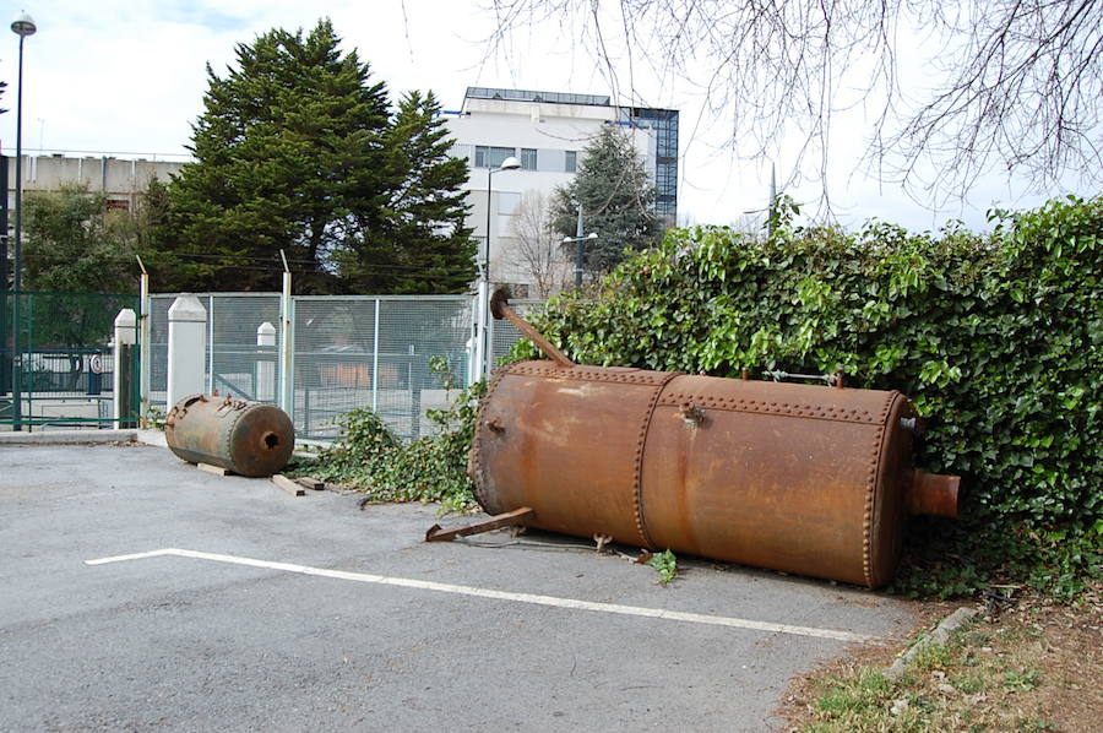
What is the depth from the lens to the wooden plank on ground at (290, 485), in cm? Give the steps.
Edges: (273, 475), (304, 495)
Physical span parallel to the image plane ≈ 40.8 cm
Span in pixels = √((304 − 273)² + (495 − 475)²) = 37 px
Focal length ≈ 930 px
Distance = focal length × physical span ÷ span in pixels = 930 × 40.8 ÷ 37 = 1025.5 cm
